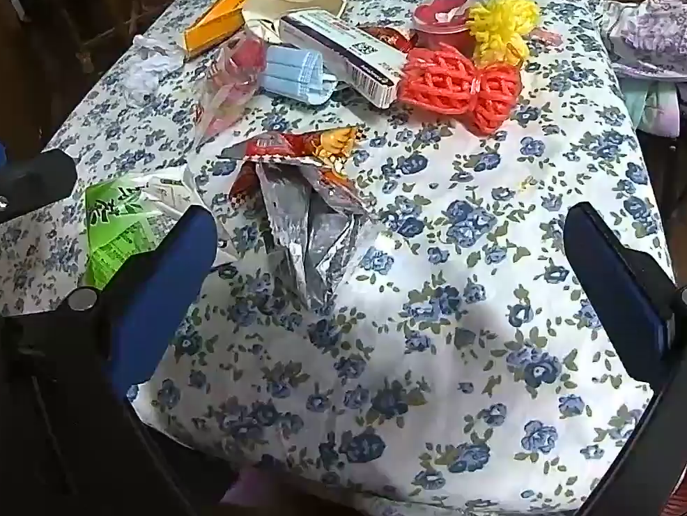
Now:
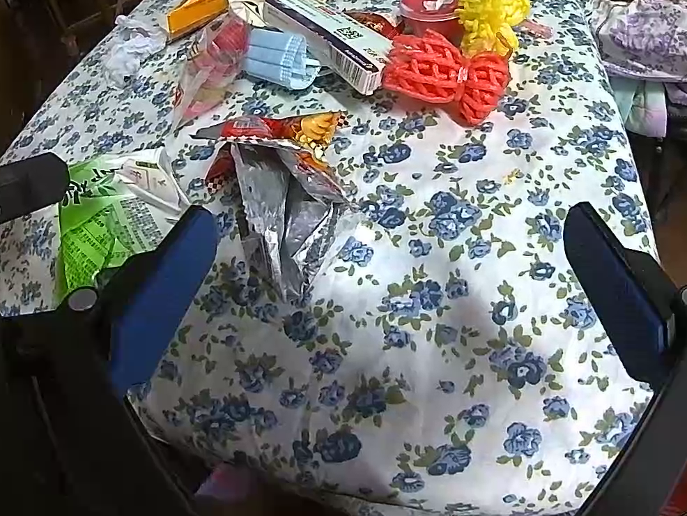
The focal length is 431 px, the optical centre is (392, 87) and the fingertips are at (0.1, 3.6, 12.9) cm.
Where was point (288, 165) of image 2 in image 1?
[310, 180]
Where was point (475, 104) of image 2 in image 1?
[488, 114]
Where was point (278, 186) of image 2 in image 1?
[300, 200]
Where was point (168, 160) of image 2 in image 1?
[192, 176]
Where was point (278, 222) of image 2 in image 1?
[301, 234]
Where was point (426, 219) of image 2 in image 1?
[444, 227]
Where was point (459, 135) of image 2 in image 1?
[474, 145]
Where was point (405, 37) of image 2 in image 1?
[418, 50]
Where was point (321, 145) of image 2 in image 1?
[340, 158]
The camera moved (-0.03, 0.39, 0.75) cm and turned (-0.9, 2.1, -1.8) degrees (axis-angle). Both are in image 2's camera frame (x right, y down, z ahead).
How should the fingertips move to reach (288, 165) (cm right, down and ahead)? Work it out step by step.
In image 1: (310, 180)
Lens distortion: small
Without the rotation = (310, 180) rotated by (0.9, -2.1, 1.8) degrees = (291, 171)
Parallax in y = 171 - 165 = 6 px, too small to triangulate
Estimated depth ≈ 16.6 cm
Right of the camera = (x - centre x) · depth / focal length = (288 - 392) · 16.6 / 431 = -4.0 cm
Down from the camera = (y - centre y) · depth / focal length = (165 - 87) · 16.6 / 431 = 3.0 cm
From the fingertips = (right, down, depth) - fingertips = (-4.0, 3.0, 16.6) - (0.1, 3.6, 12.9) = (-4.1, -0.6, 3.7) cm
Between the fingers? no
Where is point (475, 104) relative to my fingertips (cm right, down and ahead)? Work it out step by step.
In image 1: (488, 114)
Lens distortion: small
Without the rotation = (488, 114) rotated by (0.9, -2.1, 1.8) degrees = (471, 110)
Parallax in y = 110 - 104 = 6 px, too small to triangulate
Estimated depth ≈ 23.6 cm
Right of the camera = (x - centre x) · depth / focal length = (475 - 392) · 23.6 / 431 = 4.5 cm
Down from the camera = (y - centre y) · depth / focal length = (104 - 87) · 23.6 / 431 = 0.9 cm
From the fingertips = (right, down, depth) - fingertips = (4.5, 0.9, 23.6) - (0.1, 3.6, 12.9) = (4.4, -2.7, 10.7) cm
Between the fingers? no
